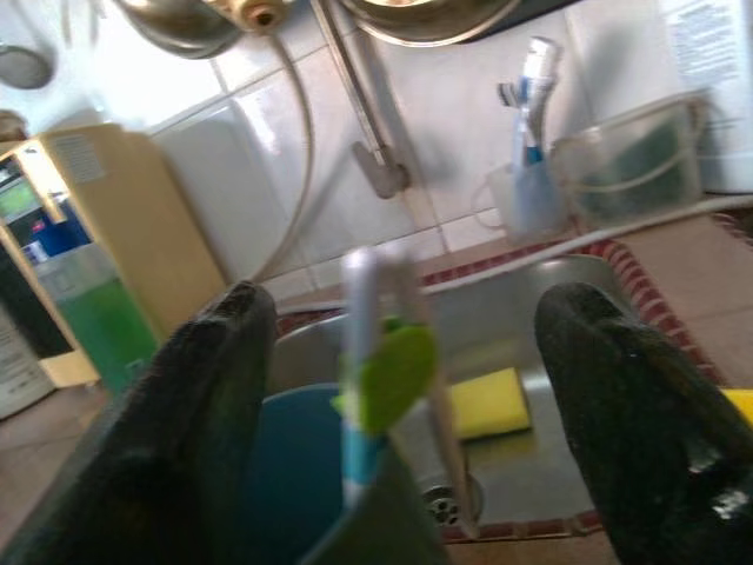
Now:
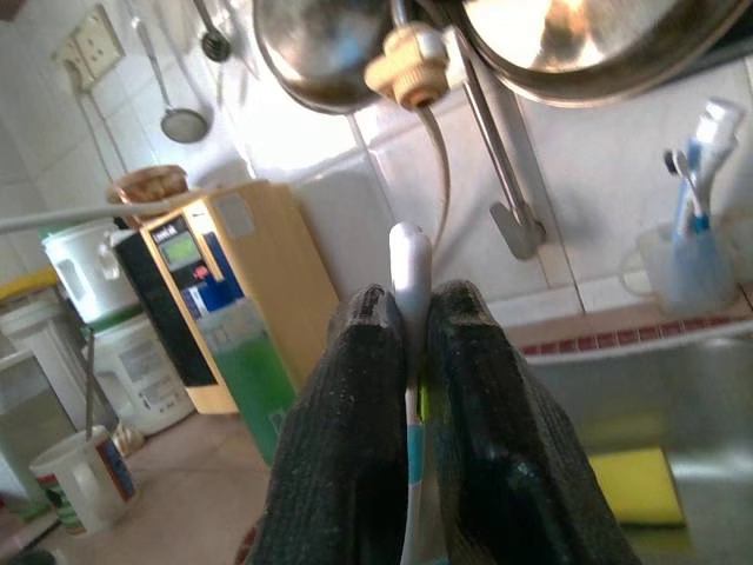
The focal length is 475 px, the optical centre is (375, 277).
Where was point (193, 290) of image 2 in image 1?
[34, 244]
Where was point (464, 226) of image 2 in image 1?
[333, 173]
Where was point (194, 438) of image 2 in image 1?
[51, 414]
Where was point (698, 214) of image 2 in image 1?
[532, 146]
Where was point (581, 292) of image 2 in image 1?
[445, 232]
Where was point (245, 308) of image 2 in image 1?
[91, 252]
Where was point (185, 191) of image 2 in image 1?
[23, 139]
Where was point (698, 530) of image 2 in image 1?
[542, 430]
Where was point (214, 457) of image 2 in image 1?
[72, 426]
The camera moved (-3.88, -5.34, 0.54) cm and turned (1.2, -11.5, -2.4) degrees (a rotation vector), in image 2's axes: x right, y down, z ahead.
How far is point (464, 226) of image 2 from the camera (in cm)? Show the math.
Match in image 1: (333, 173)
Lens distortion: small
Without the rotation = (333, 173) rotated by (-1.2, 11.5, 2.4) degrees = (433, 183)
Disparity in y = 183 - 226 = -43 px
Pixels from centre = 183 - 277 = -94 px
Depth = (focal length · move down - pixels from centre · move ahead) / disparity = (475 · (-5.34) - (-94) · 0.54) / (-43) = (-2536.5 - (-50.76)) / (-43) = -2485.74 / (-43) = 57.8 cm
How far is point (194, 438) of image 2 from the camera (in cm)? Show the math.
Match in image 1: (51, 414)
Lens distortion: small
Without the rotation = (51, 414) rotated by (-1.2, 11.5, 2.4) degrees = (169, 399)
Disparity in y = 399 - 438 = -39 px
Pixels from centre = 399 - 277 = 122 px
Depth = (focal length · move down - pixels from centre · move ahead) / disparity = (475 · (-5.34) - 122 · 0.54) / (-39) = (-2536.5 - 65.88) / (-39) = -2602.38 / (-39) = 66.7 cm
